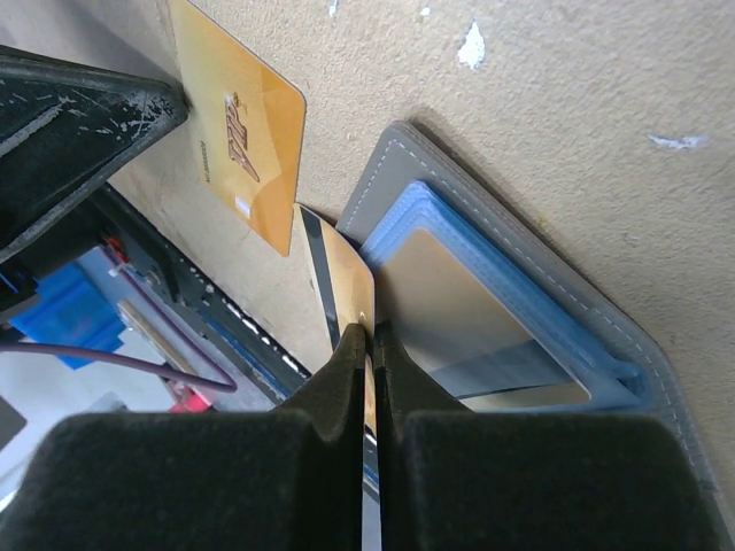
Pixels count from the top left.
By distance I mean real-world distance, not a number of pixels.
How far is the spot at (39, 75) away from the spot at (155, 297)? Answer in a sentence.
It comes to 0.334 m.
farther from camera: the spot at (39, 75) than the spot at (481, 504)? Reply YES or NO.
YES
Is the spot at (711, 468) at a shallower depth than the spot at (155, 297)? Reply YES or NO.
YES
which of the spot at (484, 210) and the spot at (604, 36) does the camera see from farther away
Answer in a sentence.
That's the spot at (484, 210).
